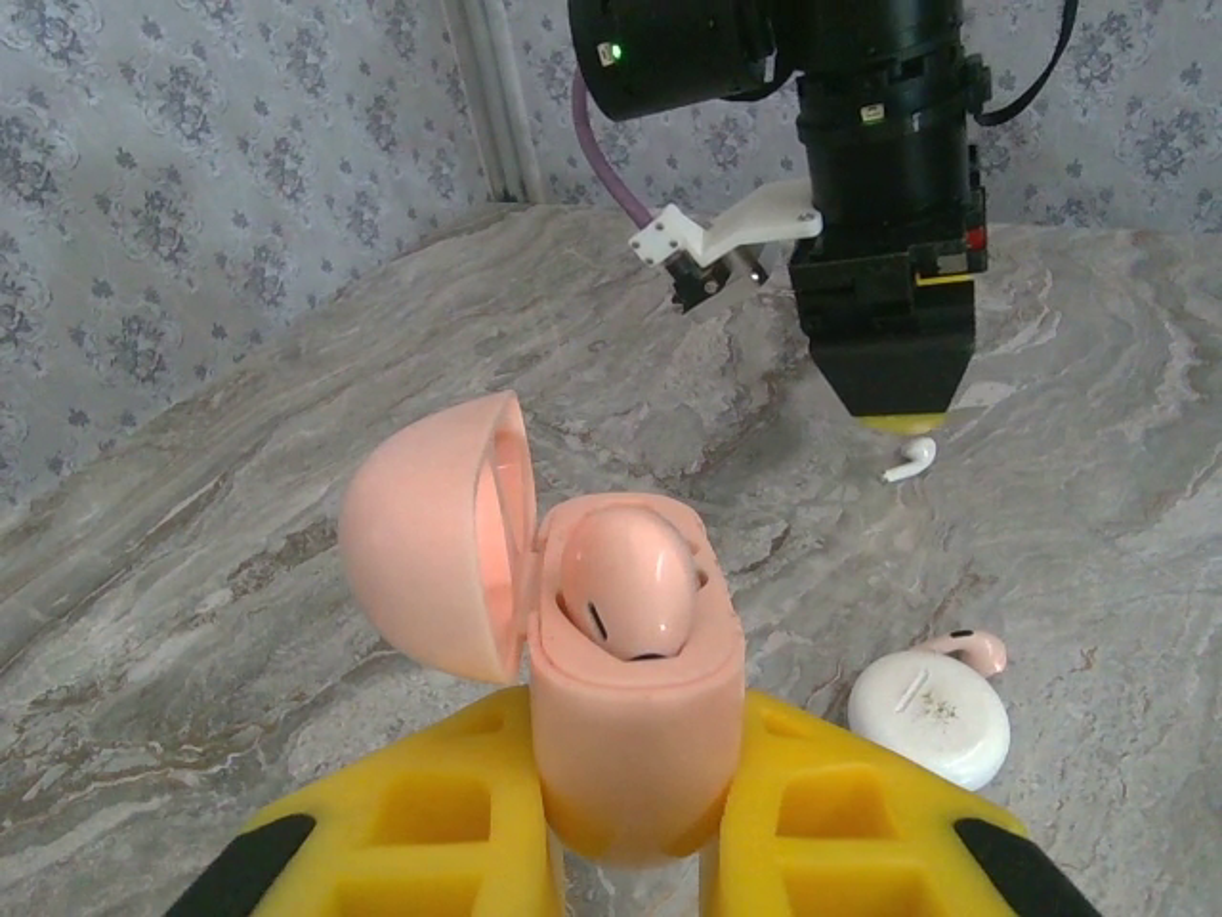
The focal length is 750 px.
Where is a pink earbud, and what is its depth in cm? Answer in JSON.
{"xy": [631, 583], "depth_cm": 6.6}
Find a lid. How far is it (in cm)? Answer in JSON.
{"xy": [440, 507], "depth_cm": 7.0}
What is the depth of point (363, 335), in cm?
56.0
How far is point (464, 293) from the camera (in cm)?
59.3
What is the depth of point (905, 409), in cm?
29.7
